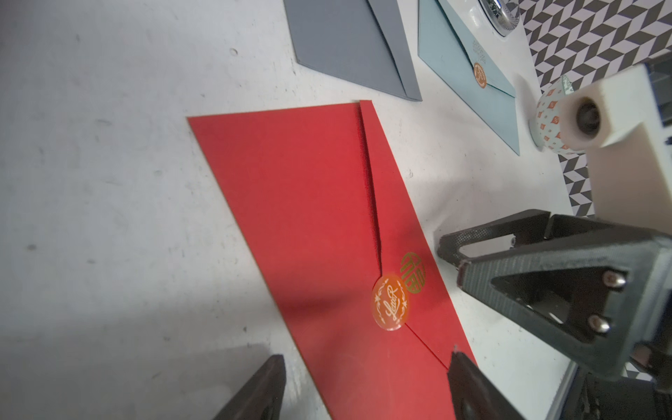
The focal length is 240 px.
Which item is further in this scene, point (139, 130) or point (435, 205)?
point (435, 205)

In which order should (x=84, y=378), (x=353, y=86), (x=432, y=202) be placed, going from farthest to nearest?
(x=432, y=202), (x=353, y=86), (x=84, y=378)

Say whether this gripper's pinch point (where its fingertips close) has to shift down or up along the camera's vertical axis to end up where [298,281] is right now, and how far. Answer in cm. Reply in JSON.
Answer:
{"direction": "up", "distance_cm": 2.5}

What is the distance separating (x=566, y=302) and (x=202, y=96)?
22.8 cm

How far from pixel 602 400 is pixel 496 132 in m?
0.328

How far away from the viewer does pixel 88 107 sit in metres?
0.080

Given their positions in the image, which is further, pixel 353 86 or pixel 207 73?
pixel 353 86

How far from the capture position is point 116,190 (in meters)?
0.081

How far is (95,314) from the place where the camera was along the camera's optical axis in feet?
0.237

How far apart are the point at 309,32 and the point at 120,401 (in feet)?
0.603

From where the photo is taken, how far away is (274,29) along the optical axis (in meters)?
0.131

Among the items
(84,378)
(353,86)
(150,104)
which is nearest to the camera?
(84,378)

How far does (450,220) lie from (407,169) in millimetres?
59

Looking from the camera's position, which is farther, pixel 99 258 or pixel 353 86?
pixel 353 86

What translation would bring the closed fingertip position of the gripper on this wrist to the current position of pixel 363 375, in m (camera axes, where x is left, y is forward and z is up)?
(-0.003, 0.029, -0.023)

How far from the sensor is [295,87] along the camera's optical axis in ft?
0.434

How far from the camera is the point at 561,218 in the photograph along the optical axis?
16.0 cm

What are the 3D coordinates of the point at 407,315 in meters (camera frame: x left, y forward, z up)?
(-0.032, 0.150, -0.053)

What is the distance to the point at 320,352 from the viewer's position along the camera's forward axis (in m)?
0.113

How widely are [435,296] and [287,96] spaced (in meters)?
0.154

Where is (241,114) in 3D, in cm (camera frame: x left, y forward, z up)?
(5.5, 11.1, 4.9)

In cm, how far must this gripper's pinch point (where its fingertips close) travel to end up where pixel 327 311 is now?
2.9

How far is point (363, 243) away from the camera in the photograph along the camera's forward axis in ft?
0.461

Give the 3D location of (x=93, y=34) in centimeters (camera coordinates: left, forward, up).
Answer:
(9.4, 8.5, 6.4)

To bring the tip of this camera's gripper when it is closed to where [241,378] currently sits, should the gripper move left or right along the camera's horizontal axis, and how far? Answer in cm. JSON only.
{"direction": "left", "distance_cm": 4.5}

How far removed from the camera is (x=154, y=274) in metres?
0.082
